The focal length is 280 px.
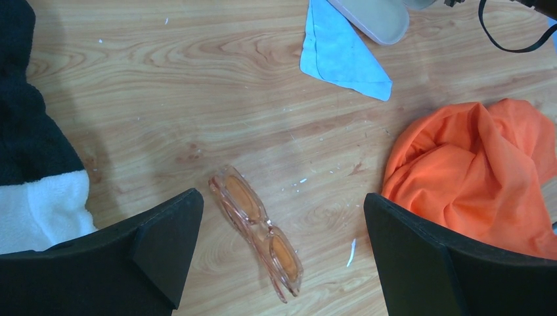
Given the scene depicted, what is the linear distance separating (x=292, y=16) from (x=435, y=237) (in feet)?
1.048

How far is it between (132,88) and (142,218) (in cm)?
21.2

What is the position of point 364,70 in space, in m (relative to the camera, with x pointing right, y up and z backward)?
(0.104, 0.117, -0.366)

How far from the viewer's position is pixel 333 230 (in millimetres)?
333

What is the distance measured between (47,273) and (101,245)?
22mm

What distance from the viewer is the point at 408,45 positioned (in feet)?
1.310

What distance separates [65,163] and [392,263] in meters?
0.207

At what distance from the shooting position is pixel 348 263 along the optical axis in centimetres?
33.7

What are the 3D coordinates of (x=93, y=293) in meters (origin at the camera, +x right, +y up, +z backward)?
(-0.044, -0.031, -0.065)

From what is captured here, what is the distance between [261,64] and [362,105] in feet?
0.455

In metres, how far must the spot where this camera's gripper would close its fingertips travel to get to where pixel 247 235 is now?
0.151

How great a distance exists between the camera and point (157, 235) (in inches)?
3.85

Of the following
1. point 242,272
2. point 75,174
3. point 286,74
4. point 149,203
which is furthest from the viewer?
point 286,74

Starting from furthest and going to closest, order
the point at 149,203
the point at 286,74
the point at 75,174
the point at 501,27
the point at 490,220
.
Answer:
the point at 501,27
the point at 490,220
the point at 286,74
the point at 149,203
the point at 75,174

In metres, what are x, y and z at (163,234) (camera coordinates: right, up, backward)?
(-0.043, -0.027, -0.102)

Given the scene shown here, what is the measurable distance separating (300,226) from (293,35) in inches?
8.72

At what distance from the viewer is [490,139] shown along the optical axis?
348 mm

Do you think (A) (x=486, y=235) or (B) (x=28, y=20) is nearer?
(B) (x=28, y=20)

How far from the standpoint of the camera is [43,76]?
0.243 metres

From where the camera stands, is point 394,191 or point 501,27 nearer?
point 394,191

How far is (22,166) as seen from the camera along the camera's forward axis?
0.536 feet

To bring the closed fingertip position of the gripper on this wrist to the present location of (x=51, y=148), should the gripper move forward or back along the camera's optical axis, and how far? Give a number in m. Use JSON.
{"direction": "forward", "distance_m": 0.034}

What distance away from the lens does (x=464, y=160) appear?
351 mm

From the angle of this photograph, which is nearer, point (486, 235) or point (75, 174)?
point (75, 174)

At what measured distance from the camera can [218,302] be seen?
0.921 feet

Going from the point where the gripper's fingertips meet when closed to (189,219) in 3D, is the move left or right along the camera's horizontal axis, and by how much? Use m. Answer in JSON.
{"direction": "left", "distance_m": 0.042}

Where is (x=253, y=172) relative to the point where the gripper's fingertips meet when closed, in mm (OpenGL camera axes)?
(-32, 6, -155)
